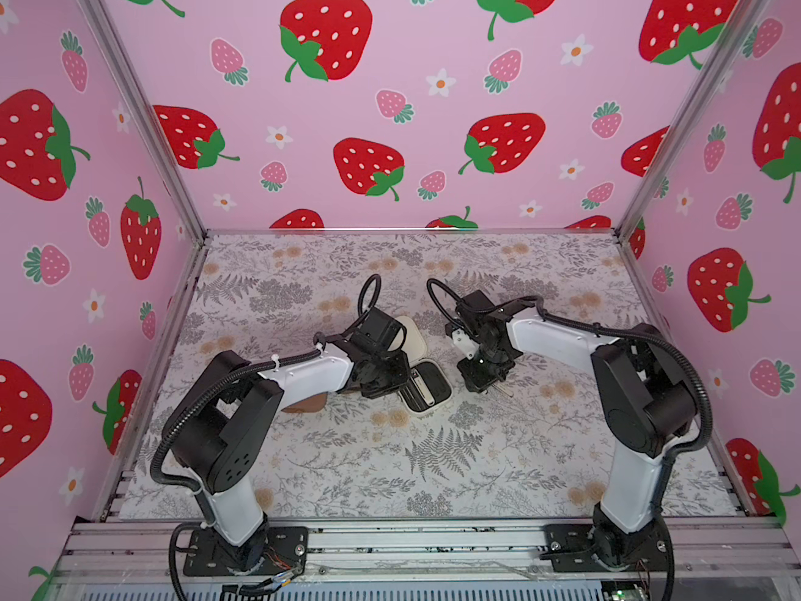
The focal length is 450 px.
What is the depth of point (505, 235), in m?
1.230
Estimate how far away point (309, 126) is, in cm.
103.1
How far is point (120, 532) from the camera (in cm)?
78.5
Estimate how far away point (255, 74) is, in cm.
93.8
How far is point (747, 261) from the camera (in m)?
0.844
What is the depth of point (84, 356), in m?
0.806
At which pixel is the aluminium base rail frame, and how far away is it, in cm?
(130, 566), 73.7 cm
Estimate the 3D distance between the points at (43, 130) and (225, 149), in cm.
39.7
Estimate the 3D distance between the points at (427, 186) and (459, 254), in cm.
19.8
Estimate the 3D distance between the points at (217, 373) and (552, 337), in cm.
43.4
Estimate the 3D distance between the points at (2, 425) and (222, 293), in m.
0.517
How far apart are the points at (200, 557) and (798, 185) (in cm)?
116.7
